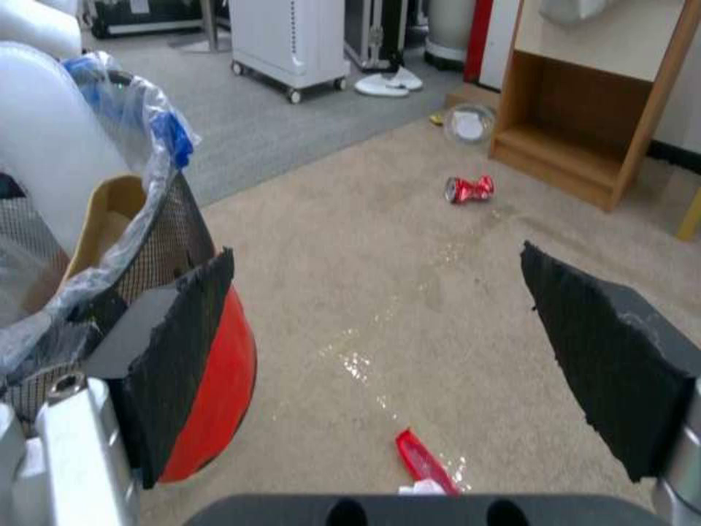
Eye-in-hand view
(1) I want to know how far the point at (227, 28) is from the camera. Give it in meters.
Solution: Around 2.63 metres.
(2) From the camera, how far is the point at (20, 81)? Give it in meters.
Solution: Around 0.28 metres.
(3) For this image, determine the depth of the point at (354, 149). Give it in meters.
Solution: Around 1.27 metres.
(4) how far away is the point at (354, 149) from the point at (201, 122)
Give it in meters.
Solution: Around 0.62 metres.
